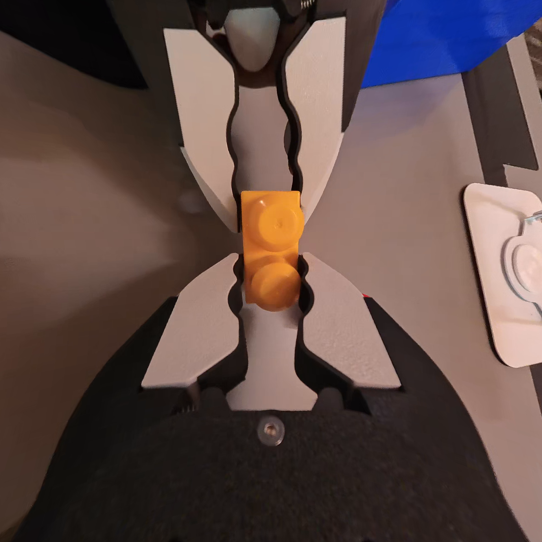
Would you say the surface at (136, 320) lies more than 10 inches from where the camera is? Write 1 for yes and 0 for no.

0

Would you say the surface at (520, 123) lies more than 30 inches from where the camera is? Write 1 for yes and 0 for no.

0

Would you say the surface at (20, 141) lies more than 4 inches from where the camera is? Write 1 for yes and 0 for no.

1

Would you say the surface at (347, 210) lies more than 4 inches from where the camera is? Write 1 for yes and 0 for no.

1

